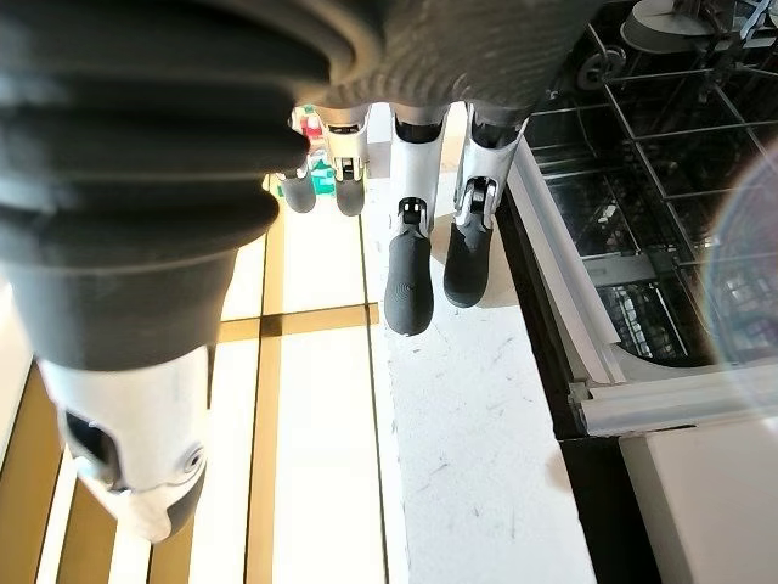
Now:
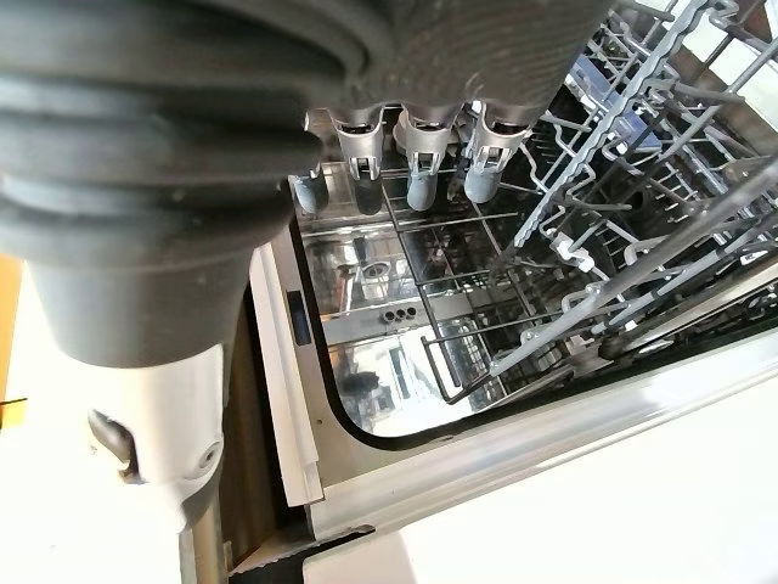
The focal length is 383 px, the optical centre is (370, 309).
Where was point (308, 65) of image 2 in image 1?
on the gripper
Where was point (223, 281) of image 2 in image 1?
on the gripper
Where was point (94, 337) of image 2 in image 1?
on the gripper
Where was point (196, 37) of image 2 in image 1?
on the gripper
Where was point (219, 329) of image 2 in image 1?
on the gripper
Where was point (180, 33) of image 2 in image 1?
on the gripper
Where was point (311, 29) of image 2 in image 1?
on the gripper
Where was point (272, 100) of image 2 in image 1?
on the gripper
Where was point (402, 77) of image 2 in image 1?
on the gripper
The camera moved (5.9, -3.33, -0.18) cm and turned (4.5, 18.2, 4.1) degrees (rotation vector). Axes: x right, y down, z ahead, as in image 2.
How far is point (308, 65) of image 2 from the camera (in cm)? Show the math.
Same point in image 1: it moves with the camera, so can't triangulate
Depth ≈ 5.5 cm
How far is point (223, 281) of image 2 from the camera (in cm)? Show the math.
Same point in image 1: it moves with the camera, so can't triangulate
Depth ≈ 5.4 cm
